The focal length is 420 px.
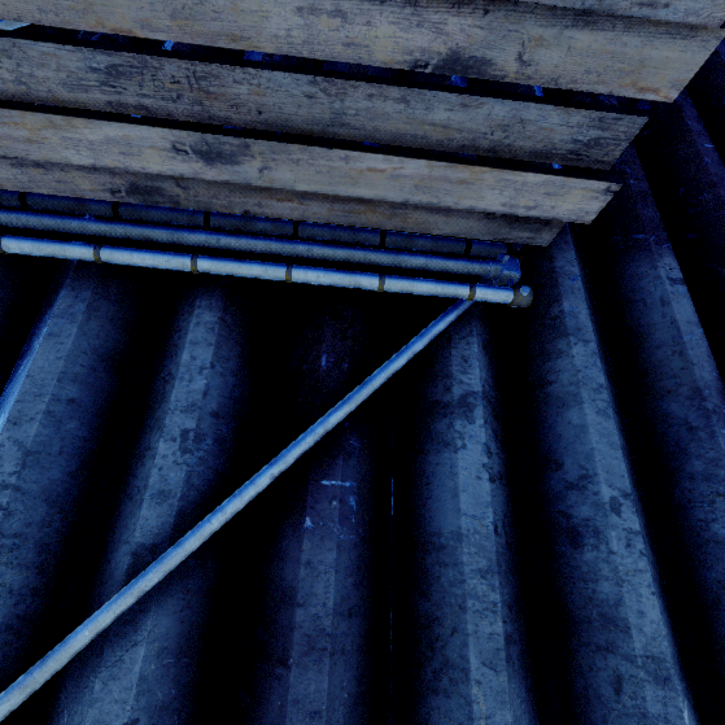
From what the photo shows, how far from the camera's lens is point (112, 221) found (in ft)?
5.01

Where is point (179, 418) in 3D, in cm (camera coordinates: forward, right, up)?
(138, -62, -19)

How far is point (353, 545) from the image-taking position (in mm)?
1343

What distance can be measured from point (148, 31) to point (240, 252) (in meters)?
0.82

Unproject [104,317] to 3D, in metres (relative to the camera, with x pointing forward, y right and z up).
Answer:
(1.55, -1.00, 0.18)

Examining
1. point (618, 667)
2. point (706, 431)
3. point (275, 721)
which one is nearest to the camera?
point (275, 721)

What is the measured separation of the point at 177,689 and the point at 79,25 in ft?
5.75

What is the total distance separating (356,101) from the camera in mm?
1117

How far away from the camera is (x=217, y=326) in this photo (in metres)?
1.55

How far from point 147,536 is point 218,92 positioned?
4.22 ft

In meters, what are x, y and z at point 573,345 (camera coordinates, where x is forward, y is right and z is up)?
(1.71, 0.85, 0.07)

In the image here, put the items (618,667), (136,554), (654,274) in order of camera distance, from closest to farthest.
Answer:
(136,554)
(618,667)
(654,274)

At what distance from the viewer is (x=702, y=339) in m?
1.81

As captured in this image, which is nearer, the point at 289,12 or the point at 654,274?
the point at 289,12

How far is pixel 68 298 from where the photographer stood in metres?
1.51

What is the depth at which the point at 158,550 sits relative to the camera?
1.22m

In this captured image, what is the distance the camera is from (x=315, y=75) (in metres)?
1.06

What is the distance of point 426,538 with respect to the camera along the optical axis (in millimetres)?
1411

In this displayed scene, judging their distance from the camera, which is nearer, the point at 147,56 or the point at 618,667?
the point at 147,56

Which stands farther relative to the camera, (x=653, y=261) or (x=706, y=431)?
(x=653, y=261)

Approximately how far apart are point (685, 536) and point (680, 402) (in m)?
0.50

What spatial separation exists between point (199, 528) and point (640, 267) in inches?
85.1

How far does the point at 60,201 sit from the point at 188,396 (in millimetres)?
937
